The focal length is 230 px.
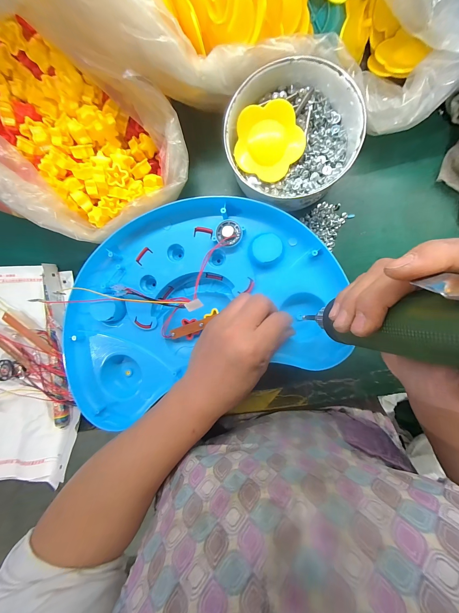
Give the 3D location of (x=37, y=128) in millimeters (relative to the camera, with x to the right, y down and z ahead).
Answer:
(-212, -196, 257)

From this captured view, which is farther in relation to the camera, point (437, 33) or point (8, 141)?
point (8, 141)

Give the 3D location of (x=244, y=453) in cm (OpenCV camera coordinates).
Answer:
(1.4, 13.5, 21.4)

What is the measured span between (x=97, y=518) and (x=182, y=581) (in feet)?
0.389

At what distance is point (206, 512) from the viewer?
17.2cm

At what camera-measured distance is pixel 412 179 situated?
0.287 metres

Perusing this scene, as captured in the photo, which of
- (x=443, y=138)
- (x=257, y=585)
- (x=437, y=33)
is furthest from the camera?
(x=443, y=138)

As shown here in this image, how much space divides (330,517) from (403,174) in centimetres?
36.1

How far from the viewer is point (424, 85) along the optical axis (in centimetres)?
22.4

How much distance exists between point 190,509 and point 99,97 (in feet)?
1.384

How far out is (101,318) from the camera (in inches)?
10.99

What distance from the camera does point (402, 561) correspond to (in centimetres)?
13.0

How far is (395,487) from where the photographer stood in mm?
164

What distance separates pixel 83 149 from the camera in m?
0.273

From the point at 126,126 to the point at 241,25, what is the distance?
0.511ft

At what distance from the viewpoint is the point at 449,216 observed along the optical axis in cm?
28.4

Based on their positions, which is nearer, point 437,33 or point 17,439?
point 437,33

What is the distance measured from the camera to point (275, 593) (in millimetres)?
134

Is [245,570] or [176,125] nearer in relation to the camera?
[245,570]

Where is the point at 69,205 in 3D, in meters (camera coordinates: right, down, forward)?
(-0.188, -0.118, 0.273)

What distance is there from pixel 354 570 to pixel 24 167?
437 mm

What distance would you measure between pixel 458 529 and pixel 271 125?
0.373 metres

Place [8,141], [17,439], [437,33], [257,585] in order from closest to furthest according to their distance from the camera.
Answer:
[257,585], [437,33], [8,141], [17,439]
